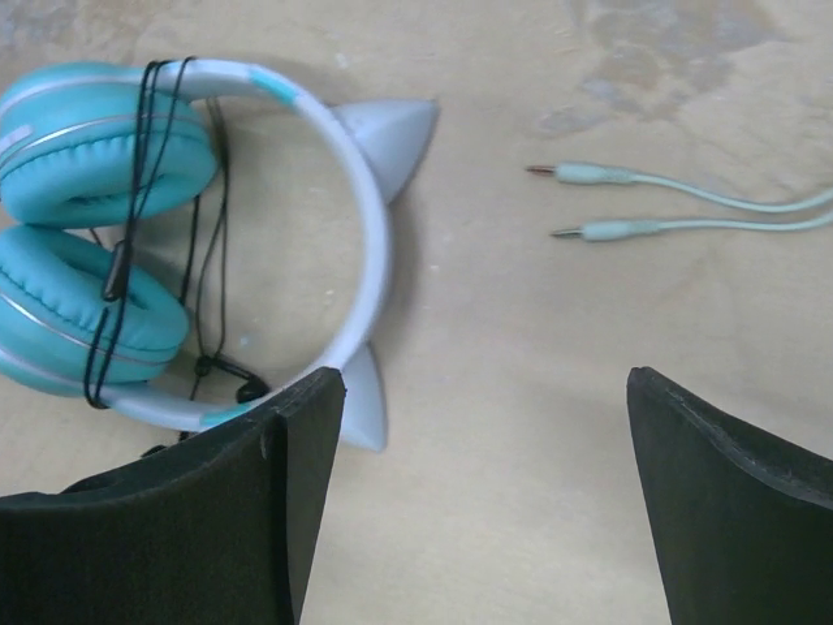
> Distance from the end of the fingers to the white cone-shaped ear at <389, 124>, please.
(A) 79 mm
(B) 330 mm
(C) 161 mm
(C) 161 mm
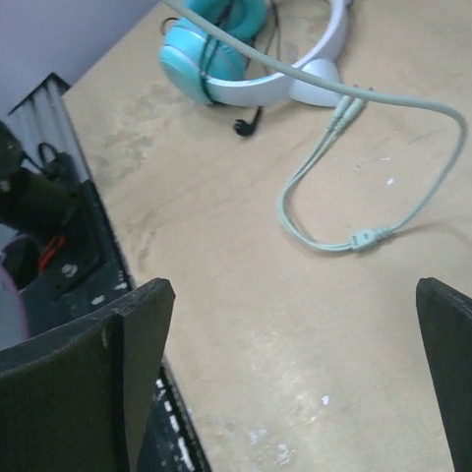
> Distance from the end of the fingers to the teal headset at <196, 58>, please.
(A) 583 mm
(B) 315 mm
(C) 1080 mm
(B) 315 mm
